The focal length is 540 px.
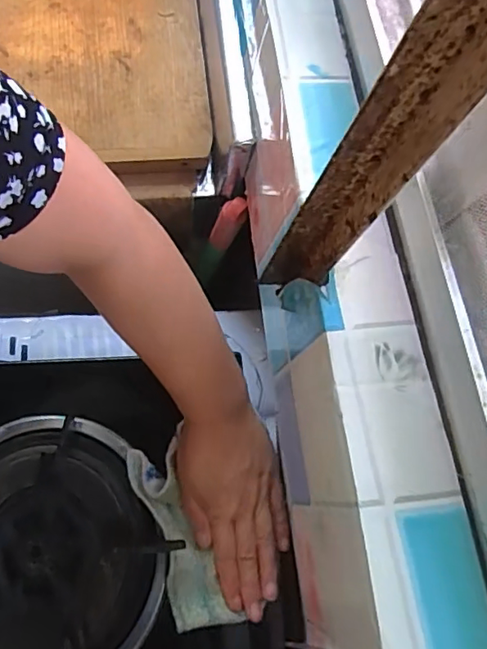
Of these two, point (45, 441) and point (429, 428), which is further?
point (45, 441)

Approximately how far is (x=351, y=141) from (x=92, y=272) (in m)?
0.183

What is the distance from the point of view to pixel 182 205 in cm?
57.6

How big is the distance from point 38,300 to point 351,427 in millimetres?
514

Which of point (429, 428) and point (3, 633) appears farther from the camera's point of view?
point (3, 633)

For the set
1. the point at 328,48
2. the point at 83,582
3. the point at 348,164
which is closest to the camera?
the point at 348,164

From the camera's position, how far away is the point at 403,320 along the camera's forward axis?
0.367 m

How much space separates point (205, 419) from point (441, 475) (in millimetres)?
186

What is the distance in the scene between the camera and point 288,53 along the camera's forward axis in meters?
0.411

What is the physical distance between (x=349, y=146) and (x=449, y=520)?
220 millimetres

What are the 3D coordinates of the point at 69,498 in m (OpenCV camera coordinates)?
(-0.150, 0.146, 0.476)

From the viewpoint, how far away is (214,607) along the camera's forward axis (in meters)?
0.482

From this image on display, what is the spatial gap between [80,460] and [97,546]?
7.0cm

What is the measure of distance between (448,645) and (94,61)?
58.5 centimetres

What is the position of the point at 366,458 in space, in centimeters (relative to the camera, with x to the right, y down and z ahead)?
(6.8, 7.5, 34.0)

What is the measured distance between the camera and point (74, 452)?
49.2 cm

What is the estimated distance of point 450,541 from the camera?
0.340 meters

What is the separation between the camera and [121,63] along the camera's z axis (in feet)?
1.871

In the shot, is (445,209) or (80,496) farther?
(80,496)

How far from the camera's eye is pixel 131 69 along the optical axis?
0.569 metres

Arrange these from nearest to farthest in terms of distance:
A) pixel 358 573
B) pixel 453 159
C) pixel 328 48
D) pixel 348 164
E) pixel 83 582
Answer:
pixel 348 164, pixel 453 159, pixel 328 48, pixel 83 582, pixel 358 573

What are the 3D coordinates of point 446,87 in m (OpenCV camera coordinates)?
(0.077, -0.090, 0.207)

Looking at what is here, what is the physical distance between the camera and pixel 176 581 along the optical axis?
47.5cm
